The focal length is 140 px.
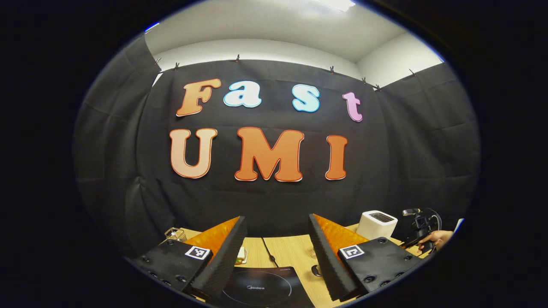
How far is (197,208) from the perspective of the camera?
733 millimetres

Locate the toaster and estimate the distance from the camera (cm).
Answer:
(376, 223), 46.3 cm

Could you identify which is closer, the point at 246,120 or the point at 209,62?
the point at 246,120

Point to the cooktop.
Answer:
(261,288)

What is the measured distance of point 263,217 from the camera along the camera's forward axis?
767 mm

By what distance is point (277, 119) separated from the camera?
85.0 cm

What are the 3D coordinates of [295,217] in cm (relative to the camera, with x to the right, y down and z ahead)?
(13.8, 44.7, 78.6)

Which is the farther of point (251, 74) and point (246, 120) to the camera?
point (251, 74)

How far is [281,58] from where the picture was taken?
1.849m

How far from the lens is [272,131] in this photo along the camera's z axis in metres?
0.823

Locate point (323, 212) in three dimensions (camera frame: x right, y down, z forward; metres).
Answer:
(0.334, 0.427, 0.805)

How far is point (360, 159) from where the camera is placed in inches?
34.27

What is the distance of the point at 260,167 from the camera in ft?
2.525

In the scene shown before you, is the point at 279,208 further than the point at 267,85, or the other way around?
the point at 267,85

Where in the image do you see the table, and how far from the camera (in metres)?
(295, 252), 0.541 metres

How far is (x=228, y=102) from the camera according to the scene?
858mm

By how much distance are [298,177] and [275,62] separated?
1.209 meters

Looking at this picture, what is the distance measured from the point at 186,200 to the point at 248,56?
2.568 m

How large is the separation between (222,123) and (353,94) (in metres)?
1.191

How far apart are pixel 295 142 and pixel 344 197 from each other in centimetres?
55.4
